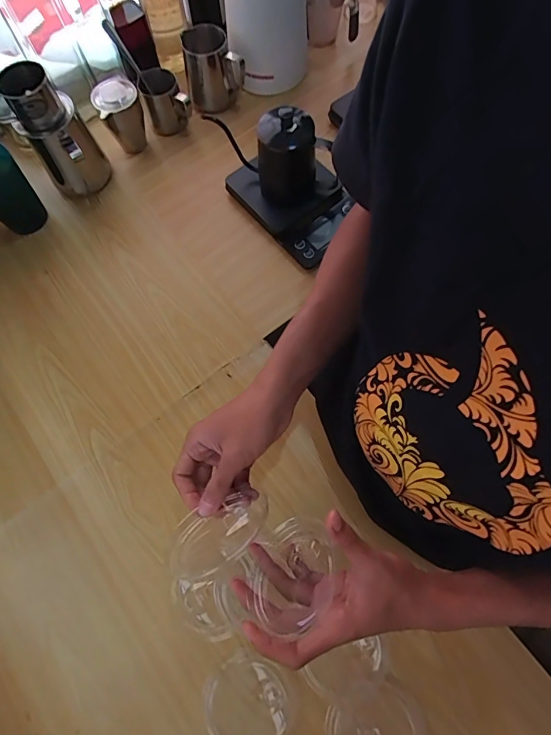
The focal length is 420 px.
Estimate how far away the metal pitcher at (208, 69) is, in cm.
65.5
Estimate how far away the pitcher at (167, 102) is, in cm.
65.6
